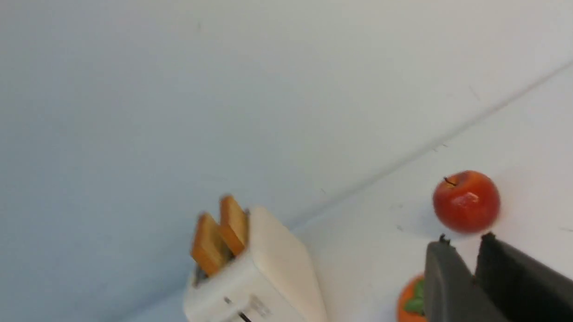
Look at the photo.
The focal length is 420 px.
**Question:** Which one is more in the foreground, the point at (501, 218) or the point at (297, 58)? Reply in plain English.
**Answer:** The point at (501, 218) sits closer.

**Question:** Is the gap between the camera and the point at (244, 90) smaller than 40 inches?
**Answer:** Yes.

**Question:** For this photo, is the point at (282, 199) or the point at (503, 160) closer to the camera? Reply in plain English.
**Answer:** The point at (503, 160), it seems.

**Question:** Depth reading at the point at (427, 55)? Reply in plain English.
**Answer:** Around 28.3 inches.

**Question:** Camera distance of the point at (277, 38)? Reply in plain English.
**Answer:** Its depth is about 28.2 inches.

